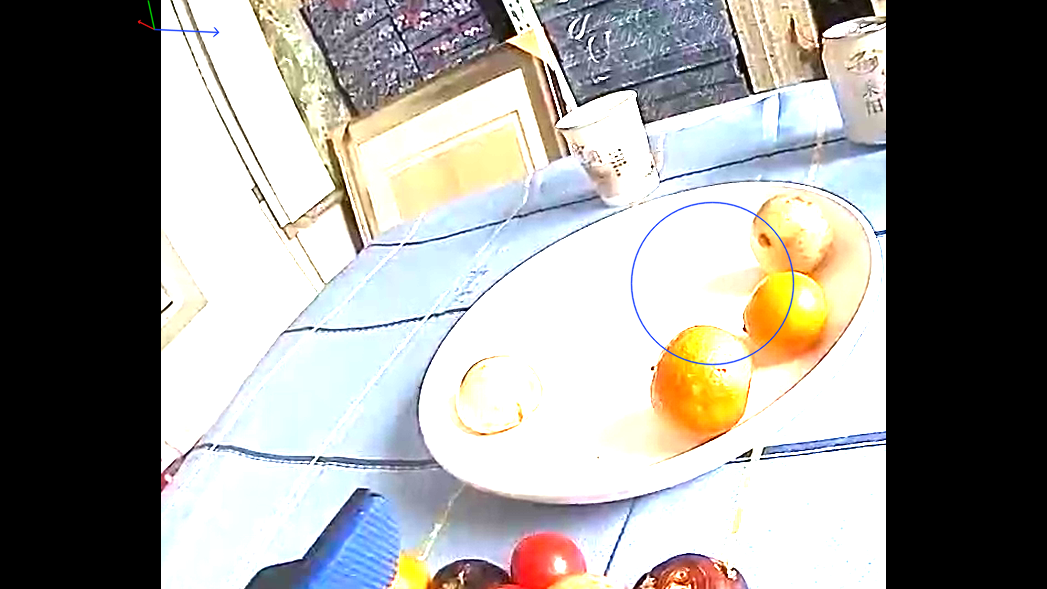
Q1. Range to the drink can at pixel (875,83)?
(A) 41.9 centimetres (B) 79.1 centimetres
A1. A

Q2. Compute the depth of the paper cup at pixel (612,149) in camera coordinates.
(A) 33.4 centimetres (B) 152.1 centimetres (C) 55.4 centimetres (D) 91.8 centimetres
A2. C

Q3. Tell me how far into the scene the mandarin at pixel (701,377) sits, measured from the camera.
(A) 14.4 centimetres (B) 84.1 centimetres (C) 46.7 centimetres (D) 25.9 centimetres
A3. D

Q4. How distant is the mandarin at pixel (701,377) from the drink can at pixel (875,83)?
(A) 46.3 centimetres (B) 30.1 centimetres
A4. B

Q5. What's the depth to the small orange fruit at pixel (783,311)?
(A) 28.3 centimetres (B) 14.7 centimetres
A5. A

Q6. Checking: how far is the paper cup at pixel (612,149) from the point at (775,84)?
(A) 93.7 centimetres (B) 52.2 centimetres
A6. A

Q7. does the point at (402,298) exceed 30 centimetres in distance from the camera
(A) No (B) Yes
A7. B

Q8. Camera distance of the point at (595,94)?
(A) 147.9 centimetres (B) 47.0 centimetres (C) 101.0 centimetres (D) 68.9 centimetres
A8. A

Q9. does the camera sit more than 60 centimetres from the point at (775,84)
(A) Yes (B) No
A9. A

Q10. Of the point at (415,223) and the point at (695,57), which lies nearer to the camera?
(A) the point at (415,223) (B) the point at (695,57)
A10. A

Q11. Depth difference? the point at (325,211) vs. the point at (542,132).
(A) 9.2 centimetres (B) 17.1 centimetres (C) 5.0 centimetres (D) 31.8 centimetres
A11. D

